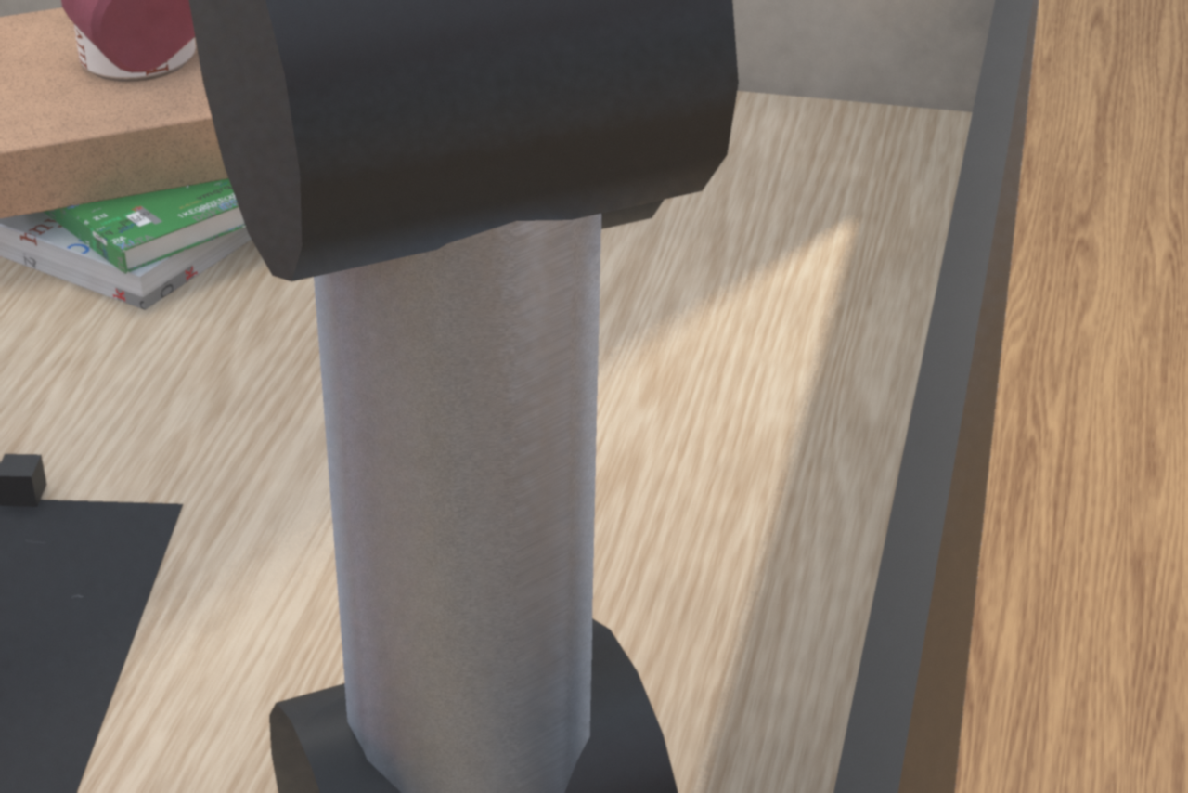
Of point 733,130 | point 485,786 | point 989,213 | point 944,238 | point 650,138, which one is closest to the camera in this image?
point 650,138

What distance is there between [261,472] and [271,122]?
562mm

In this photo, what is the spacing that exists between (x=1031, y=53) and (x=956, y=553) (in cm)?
41.4

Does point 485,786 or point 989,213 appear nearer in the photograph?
point 485,786

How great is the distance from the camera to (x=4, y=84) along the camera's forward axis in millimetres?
1251

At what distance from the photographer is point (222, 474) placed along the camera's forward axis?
3.511 ft

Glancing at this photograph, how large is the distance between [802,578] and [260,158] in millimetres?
504

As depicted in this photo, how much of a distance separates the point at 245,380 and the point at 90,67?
236mm

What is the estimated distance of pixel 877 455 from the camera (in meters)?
1.075

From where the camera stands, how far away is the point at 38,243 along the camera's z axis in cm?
121.8

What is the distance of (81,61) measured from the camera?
125.9cm

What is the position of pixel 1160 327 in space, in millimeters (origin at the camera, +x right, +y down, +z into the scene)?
(656, -80, 2560)

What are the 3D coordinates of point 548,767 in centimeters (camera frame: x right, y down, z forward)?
(-1.4, 11.6, 69.5)

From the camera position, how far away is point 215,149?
1225mm

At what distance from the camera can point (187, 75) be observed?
125.7 centimetres

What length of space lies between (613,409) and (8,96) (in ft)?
1.314

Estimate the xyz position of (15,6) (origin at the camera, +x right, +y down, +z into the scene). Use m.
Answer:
(-0.390, -0.263, 1.491)

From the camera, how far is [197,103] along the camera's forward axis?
1.228 metres

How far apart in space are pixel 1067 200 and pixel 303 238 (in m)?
2.391

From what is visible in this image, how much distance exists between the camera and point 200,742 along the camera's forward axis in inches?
36.06

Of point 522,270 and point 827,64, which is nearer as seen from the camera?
point 522,270

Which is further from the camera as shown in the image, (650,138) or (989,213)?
(989,213)

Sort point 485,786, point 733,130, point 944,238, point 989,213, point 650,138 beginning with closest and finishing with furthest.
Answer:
point 650,138
point 485,786
point 989,213
point 944,238
point 733,130
